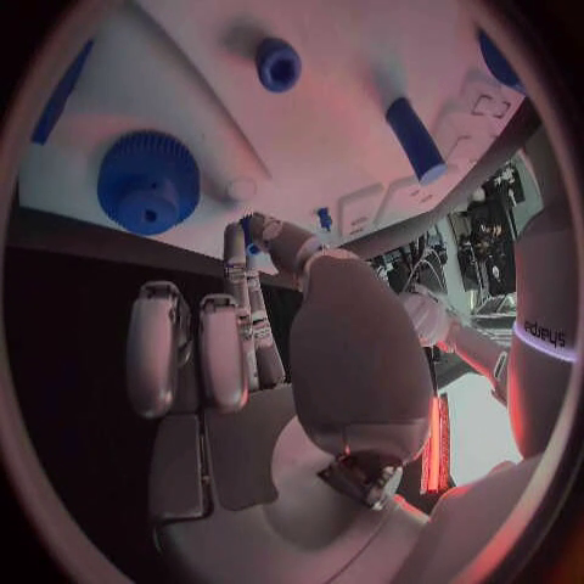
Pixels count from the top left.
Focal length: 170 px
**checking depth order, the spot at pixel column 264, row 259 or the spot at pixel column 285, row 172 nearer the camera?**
the spot at pixel column 285, row 172

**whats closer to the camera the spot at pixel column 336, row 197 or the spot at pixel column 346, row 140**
the spot at pixel column 346, row 140

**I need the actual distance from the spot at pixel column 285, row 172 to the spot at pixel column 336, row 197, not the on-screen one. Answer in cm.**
~8cm

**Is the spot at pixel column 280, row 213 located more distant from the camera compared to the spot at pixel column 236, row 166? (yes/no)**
yes

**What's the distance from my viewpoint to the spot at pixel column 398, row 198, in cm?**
~17cm

